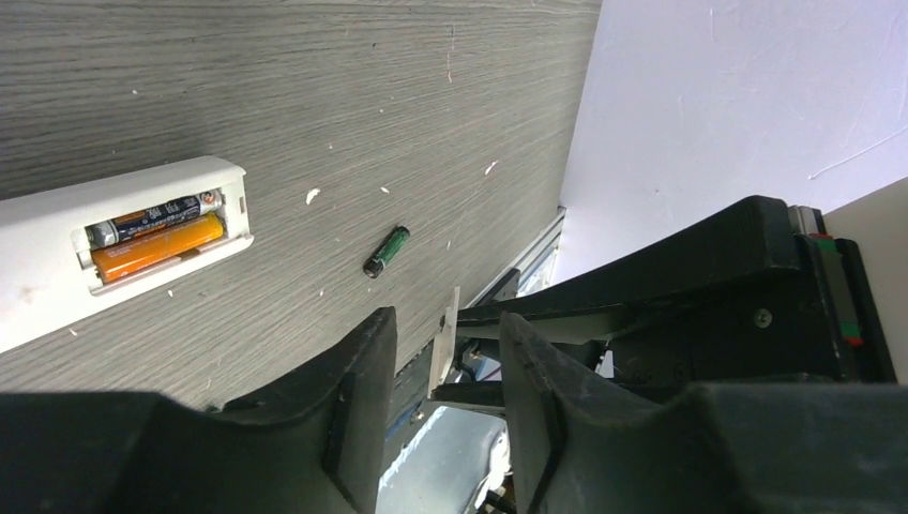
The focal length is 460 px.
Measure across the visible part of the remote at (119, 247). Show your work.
True size ~ 3.9 cm
Edge pixels: (104, 179), (131, 298)
Size in the image = sqrt((131 - 104)**2 + (298 - 179)**2) = 122 px
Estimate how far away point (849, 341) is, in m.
0.11
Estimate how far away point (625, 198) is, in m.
0.71
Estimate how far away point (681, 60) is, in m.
0.60
